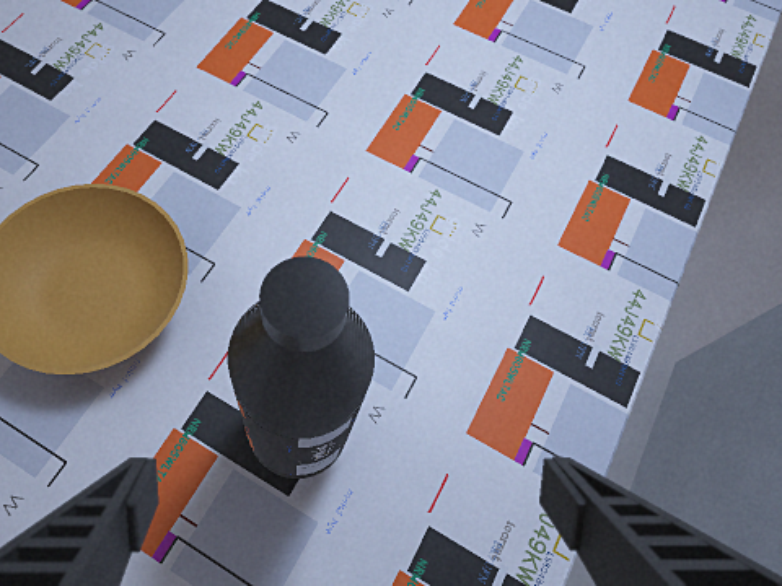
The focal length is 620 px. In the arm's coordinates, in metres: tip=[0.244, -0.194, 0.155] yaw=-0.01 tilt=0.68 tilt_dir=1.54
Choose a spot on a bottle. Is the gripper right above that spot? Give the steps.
Bottle: at (300, 375)
Spot straight below the gripper: (311, 543)
Offset right in the image ≈ -0.009 m
Offset up in the image ≈ 0.050 m
Image right, in the arm's axes = (cos(yaw), sin(yaw)) = (cos(-0.01), sin(-0.01)) = (1.000, -0.010)
Image up, in the arm's axes = (-sin(yaw), cos(yaw)) = (0.010, 1.000)
Move = offset right · image right + offset up · image up = -0.009 · (1.000, -0.010) + 0.050 · (0.010, 1.000) = (-0.008, 0.050) m
Goal = tip + move = (0.244, -0.194) + (-0.008, 0.050) = (0.236, -0.144) m
Distance to move = √((-0.008)² + 0.050²) = 0.051 m
Lined up (within 0.02 m)? 0.051 ≥ 0.02, so no
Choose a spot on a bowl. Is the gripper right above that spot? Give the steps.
Bowl: at (79, 279)
Spot straight below the gripper: (311, 543)
Offset right in the image ≈ -0.156 m
Offset up in the image ≈ 0.165 m
Image right, in the arm's axes = (cos(yaw), sin(yaw)) = (cos(-0.01), sin(-0.01)) = (1.000, -0.010)
Image up, in the arm's axes = (-sin(yaw), cos(yaw)) = (0.010, 1.000)
Move = offset right · image right + offset up · image up = -0.156 · (1.000, -0.010) + 0.165 · (0.010, 1.000) = (-0.154, 0.167) m
Goal = tip + move = (0.244, -0.194) + (-0.154, 0.167) = (0.090, -0.027) m
Distance to move = √((-0.154)² + 0.167²) = 0.227 m
Lined up (within 0.02 m)? 0.227 ≥ 0.02, so no
